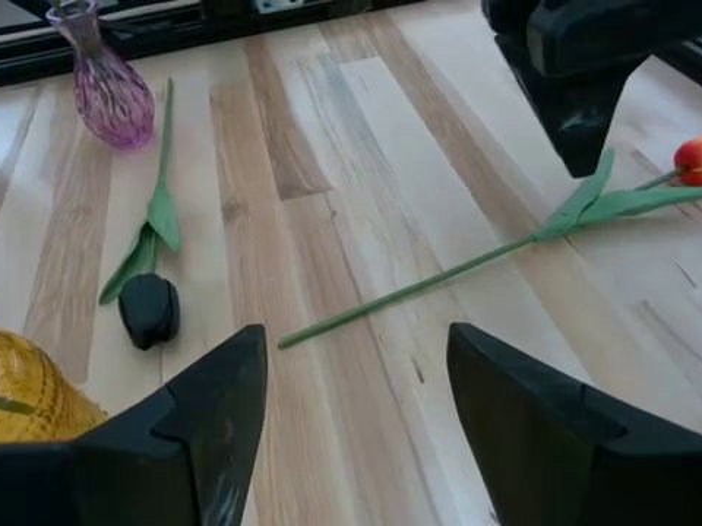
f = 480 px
The vector from the yellow-orange flower near (x=468, y=263) to the black flower near (x=145, y=306) has a length of nineteen centimetres.
The width across the black flower near (x=145, y=306) works out to three centimetres.
The distance from the camera to the black flower near (x=145, y=306) is twenty-six centimetres.
